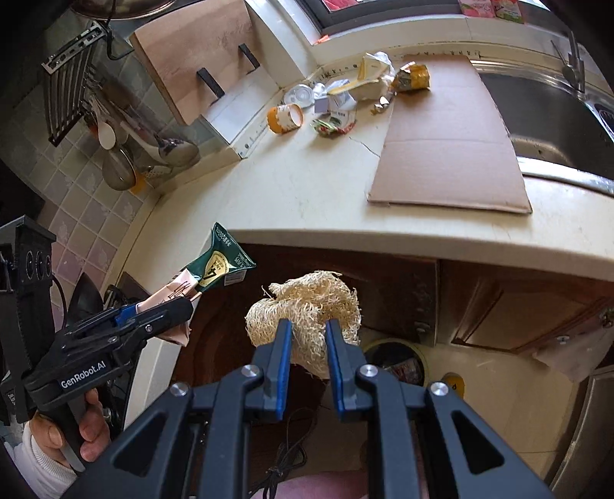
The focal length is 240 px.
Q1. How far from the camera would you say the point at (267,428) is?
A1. 57.0 cm

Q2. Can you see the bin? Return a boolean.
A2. true

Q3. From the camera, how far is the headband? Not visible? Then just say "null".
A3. null

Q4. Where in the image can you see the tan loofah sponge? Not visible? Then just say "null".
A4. (307,311)

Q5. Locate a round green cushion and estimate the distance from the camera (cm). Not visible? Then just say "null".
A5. null

